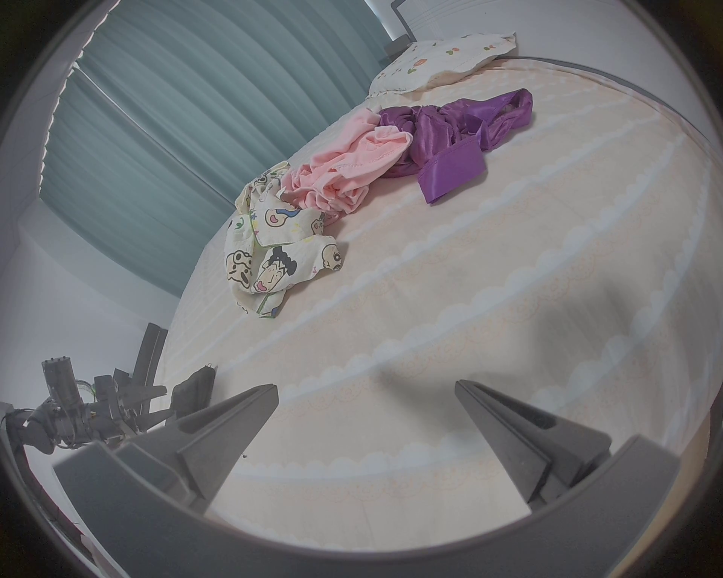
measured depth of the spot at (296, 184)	10.4 inches
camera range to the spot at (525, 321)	4.0 inches
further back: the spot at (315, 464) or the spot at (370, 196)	The spot at (370, 196)
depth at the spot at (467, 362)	4.4 inches
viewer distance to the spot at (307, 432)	5.7 inches
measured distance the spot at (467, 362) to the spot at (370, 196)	9.4 inches
